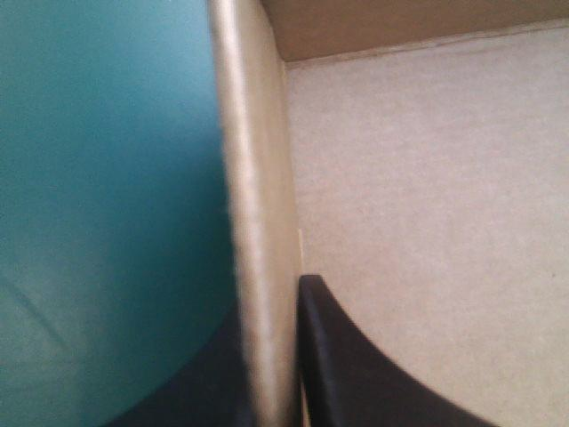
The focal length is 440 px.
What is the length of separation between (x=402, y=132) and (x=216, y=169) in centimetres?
6.7

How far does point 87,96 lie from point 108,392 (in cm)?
10.6

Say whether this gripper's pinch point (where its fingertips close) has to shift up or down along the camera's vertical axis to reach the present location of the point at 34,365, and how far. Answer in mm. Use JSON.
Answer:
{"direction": "down", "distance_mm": 30}

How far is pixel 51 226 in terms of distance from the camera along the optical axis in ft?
0.507

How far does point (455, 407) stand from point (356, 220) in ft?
0.315

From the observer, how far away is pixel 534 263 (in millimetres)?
158

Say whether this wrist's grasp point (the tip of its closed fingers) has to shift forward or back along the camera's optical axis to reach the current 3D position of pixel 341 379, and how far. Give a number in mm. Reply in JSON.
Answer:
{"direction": "back", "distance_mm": 50}

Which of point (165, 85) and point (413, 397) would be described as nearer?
point (413, 397)

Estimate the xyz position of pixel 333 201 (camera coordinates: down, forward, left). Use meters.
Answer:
(0.003, 0.155, -0.019)

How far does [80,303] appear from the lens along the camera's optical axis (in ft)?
0.517

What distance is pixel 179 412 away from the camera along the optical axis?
0.203ft

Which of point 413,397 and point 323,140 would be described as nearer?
point 413,397

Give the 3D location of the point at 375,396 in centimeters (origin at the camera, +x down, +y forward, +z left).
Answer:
(3.0, 6.5, -1.4)

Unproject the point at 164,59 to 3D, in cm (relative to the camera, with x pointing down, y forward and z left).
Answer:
(-4.5, 15.2, 4.0)

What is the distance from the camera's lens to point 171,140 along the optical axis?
0.506 feet

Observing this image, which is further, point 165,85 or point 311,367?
point 165,85

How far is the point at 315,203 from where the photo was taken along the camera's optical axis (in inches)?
6.08

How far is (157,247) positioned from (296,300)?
0.217ft

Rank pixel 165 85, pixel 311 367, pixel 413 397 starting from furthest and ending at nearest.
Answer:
1. pixel 165 85
2. pixel 311 367
3. pixel 413 397

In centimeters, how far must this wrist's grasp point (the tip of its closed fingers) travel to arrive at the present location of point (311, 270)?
3.5

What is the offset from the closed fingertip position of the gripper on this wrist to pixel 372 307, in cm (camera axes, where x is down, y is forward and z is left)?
(0.9, 3.6, -3.1)

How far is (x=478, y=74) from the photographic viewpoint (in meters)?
0.152

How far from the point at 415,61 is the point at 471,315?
0.300 feet

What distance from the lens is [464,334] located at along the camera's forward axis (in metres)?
0.158

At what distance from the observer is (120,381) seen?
0.528 ft

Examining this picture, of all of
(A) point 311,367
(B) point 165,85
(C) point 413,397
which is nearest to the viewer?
(C) point 413,397

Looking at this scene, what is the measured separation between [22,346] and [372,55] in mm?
159
